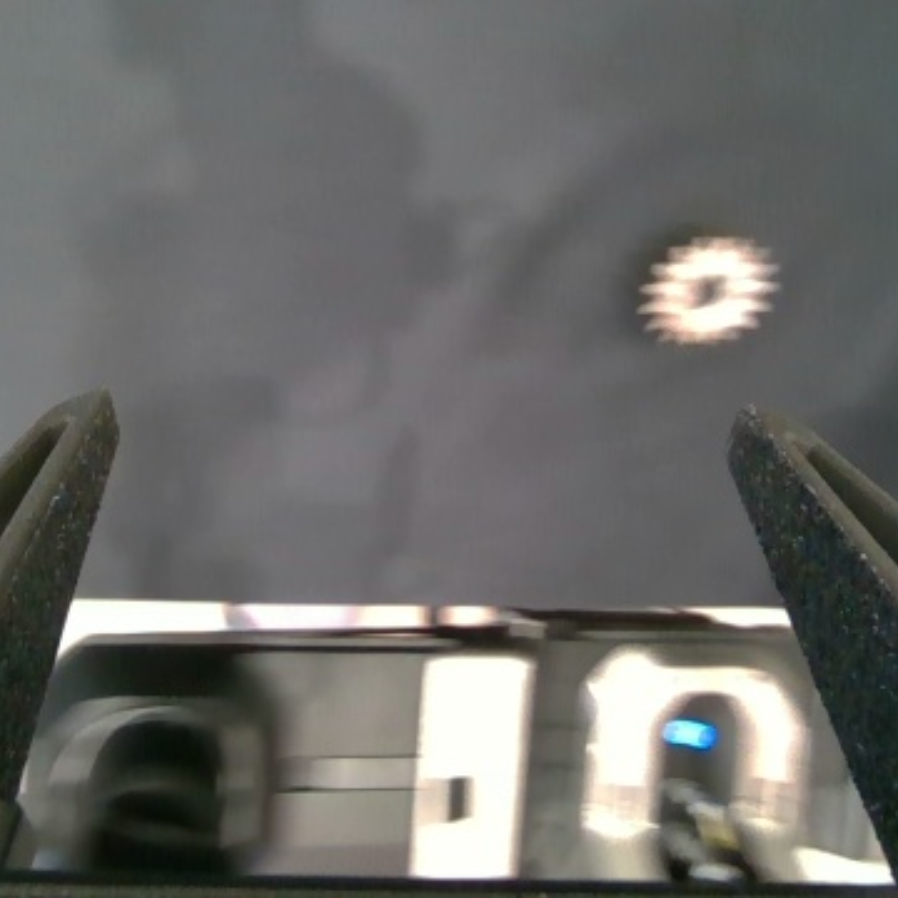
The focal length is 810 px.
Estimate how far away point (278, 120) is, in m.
0.277
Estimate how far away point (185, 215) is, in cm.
28.8
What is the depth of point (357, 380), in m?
0.329
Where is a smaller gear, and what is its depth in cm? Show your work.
Pixel: (709, 288)
Edges: (708, 238), (708, 342)
Apparent size = 342 − 238 = 104 px
Physical size ≈ 4.0 cm
Distance = focal length × physical size / apparent size = 810 × 4.0 / 104 = 31.2 cm
